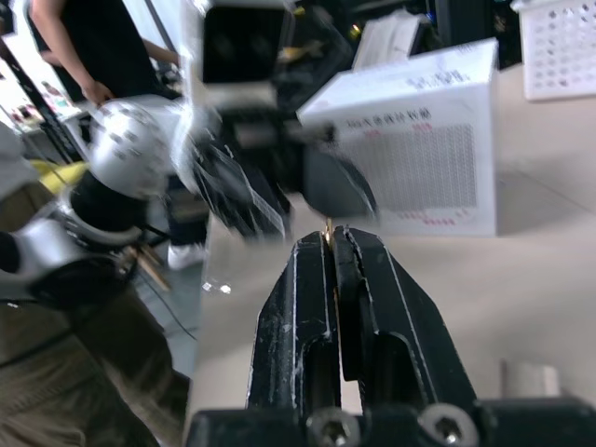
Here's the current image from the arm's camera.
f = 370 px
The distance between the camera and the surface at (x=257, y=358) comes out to 61 millimetres.
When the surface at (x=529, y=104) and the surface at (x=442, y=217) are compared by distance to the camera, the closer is the surface at (x=442, y=217).
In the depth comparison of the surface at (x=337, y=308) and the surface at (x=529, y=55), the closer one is the surface at (x=337, y=308).
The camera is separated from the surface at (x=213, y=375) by 306 millimetres.
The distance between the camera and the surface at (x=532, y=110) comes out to 524 millimetres.
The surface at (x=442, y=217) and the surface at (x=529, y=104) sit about 342 millimetres from each other.
